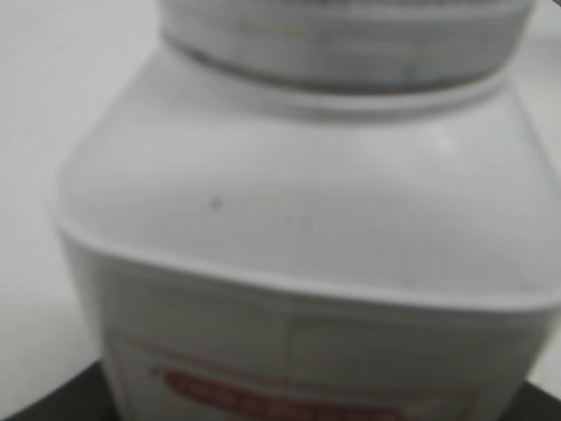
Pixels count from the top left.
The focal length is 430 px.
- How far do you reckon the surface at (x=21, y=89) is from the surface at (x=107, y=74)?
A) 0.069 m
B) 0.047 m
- B
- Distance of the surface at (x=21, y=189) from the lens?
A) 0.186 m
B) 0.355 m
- A
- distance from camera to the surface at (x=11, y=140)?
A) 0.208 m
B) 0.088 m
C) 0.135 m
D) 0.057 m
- A
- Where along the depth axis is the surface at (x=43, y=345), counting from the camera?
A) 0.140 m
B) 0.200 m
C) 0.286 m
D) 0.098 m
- A
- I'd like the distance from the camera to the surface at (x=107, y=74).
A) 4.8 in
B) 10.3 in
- B
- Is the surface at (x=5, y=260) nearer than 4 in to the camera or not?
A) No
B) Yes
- A
